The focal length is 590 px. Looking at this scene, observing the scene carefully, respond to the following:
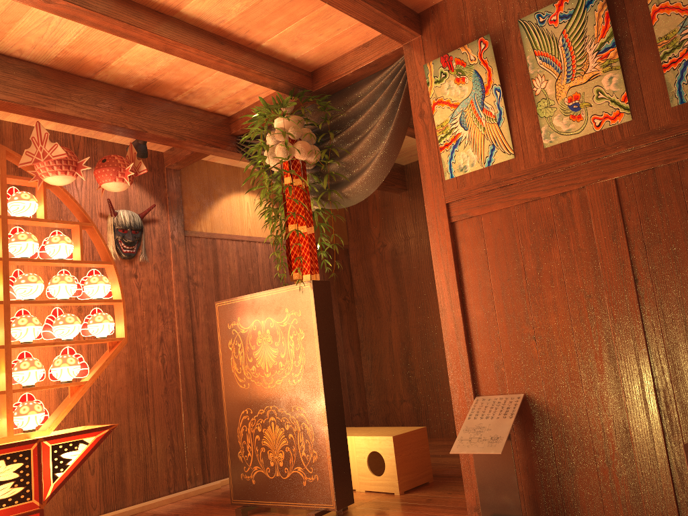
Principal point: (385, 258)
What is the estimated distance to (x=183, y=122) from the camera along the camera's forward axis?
3777mm

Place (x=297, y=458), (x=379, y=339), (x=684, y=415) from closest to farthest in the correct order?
(x=684, y=415) → (x=297, y=458) → (x=379, y=339)

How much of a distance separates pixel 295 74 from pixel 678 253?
230cm

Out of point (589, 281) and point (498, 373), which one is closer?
point (589, 281)

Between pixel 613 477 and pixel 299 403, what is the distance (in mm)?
1607

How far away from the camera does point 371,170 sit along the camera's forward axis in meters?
3.32

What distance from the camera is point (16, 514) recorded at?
272 cm

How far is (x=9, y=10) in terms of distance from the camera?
2.67 meters

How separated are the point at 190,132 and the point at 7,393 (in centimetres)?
183

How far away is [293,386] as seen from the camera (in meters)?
3.25

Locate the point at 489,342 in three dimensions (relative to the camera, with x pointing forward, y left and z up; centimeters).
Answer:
(279, -49, -40)

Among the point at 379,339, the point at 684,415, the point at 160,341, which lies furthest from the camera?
the point at 379,339

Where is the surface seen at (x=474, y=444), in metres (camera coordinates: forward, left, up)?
(2.53, -0.38, -0.80)

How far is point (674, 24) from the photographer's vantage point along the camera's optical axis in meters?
2.30

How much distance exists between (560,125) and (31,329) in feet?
9.07

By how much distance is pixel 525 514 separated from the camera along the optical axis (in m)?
2.65

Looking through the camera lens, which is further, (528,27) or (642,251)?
(528,27)

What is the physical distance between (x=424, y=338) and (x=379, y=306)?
60 centimetres

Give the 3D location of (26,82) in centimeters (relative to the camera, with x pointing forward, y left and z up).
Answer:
(306, 185, 90)

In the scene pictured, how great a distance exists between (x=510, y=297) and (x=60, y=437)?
2.30 metres

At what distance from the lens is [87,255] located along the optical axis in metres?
3.96

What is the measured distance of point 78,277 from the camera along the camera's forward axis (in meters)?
3.89

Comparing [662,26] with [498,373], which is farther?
[498,373]
